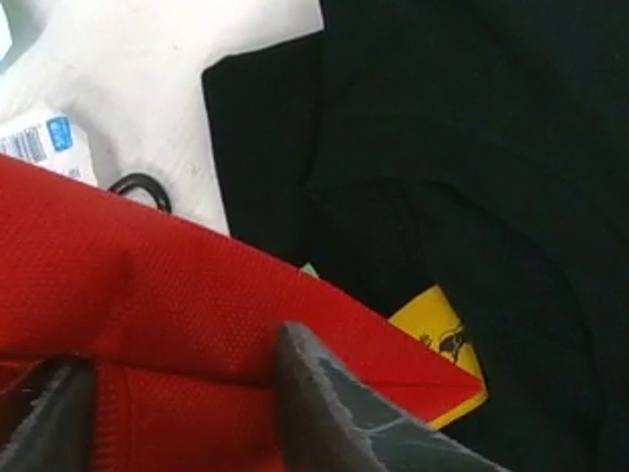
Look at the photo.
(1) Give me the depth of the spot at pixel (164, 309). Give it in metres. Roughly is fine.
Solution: 0.13
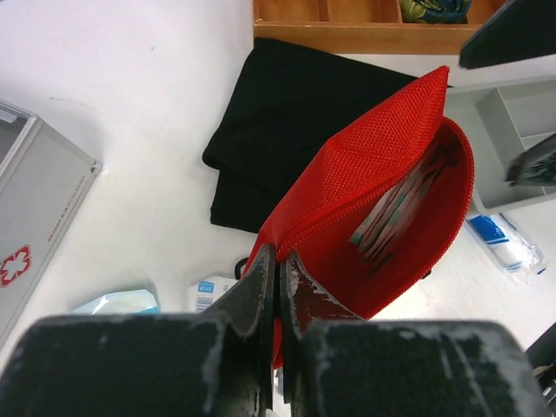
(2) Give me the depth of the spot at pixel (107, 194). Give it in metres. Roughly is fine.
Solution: 0.37
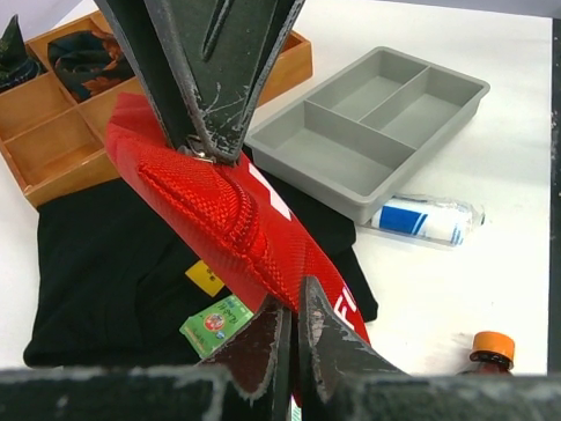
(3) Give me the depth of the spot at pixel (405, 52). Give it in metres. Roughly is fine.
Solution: 0.58
